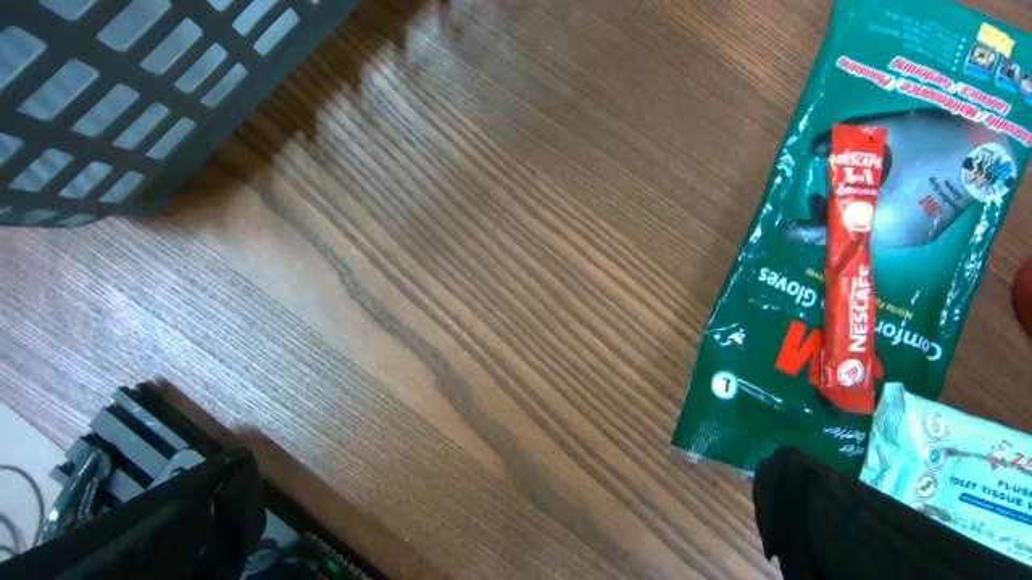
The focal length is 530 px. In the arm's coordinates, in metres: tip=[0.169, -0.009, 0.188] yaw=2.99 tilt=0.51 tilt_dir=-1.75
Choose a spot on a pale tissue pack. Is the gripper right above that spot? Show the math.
Pale tissue pack: pixel (947, 461)
Spot straight below the gripper: (510, 370)
Error right in the image ≈ 0.225 m
Error up in the image ≈ -0.043 m
Image right, in the arm's axes = (cos(yaw), sin(yaw)) = (cos(2.99), sin(2.99)) = (-0.989, 0.151)
Image up, in the arm's axes = (-sin(yaw), cos(yaw)) = (-0.151, -0.989)
Move = error right × image right + error up × image up = 0.225 × (-0.989, 0.151) + (-0.043) × (-0.151, -0.989) = (-0.216, 0.077) m
Target = tip + move = (0.169, -0.009) + (-0.216, 0.077) = (-0.047, 0.068) m
Length of the move = √((-0.216)² + 0.077²) = 0.229 m
Lined up (within 0.02 m)? 0.229 ≥ 0.02, so no
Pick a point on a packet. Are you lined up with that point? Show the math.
Packet: pixel (923, 66)
Spot straight below the gripper: (510, 370)
Error right in the image ≈ 0.228 m
Error up in the image ≈ 0.171 m
Image right, in the arm's axes = (cos(yaw), sin(yaw)) = (cos(2.99), sin(2.99)) = (-0.989, 0.151)
Image up, in the arm's axes = (-sin(yaw), cos(yaw)) = (-0.151, -0.989)
Move = error right × image right + error up × image up = 0.228 × (-0.989, 0.151) + 0.171 × (-0.151, -0.989) = (-0.251, -0.135) m
Target = tip + move = (0.169, -0.009) + (-0.251, -0.135) = (-0.082, -0.144) m
Length of the move = √((-0.251)² + (-0.135)²) = 0.285 m
Lined up (within 0.02 m)? 0.285 ≥ 0.02, so no
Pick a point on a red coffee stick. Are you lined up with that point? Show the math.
Red coffee stick: pixel (858, 142)
Spot straight below the gripper: (510, 370)
Error right in the image ≈ 0.189 m
Error up in the image ≈ 0.127 m
Image right, in the arm's axes = (cos(yaw), sin(yaw)) = (cos(2.99), sin(2.99)) = (-0.989, 0.151)
Image up, in the arm's axes = (-sin(yaw), cos(yaw)) = (-0.151, -0.989)
Move = error right × image right + error up × image up = 0.189 × (-0.989, 0.151) + 0.127 × (-0.151, -0.989) = (-0.206, -0.097) m
Target = tip + move = (0.169, -0.009) + (-0.206, -0.097) = (-0.037, -0.106) m
Length of the move = √((-0.206)² + (-0.097)²) = 0.228 m
Lined up (within 0.02 m)? 0.228 ≥ 0.02, so no
